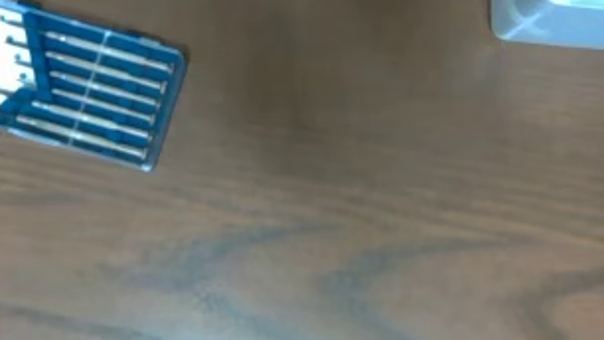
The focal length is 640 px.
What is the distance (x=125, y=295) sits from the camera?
35.8 centimetres

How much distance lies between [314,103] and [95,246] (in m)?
0.147

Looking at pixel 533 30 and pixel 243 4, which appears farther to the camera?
pixel 243 4

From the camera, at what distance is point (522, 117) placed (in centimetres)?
37.9

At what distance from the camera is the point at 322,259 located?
1.195 feet

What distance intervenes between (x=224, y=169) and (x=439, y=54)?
14.5 centimetres

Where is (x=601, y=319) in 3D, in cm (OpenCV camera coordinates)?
(17.4, 8.7, 36.7)

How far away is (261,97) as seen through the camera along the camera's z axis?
0.374m

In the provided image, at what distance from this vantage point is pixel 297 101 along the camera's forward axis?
0.374 metres

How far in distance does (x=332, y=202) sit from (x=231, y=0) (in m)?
0.133

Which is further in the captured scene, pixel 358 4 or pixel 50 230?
pixel 358 4

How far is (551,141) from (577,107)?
27 millimetres

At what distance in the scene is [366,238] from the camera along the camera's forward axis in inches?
14.45

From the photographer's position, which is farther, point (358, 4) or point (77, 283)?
point (358, 4)

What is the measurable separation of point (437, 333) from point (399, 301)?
0.028 metres

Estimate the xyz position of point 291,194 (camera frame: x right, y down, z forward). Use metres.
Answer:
(-0.006, 0.014, 0.368)

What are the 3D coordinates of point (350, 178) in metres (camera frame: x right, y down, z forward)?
(0.028, 0.005, 0.370)

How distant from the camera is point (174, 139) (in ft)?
1.210

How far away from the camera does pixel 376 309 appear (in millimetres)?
363

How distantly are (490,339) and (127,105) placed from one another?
246 mm

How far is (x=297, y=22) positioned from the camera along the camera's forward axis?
38.0 centimetres
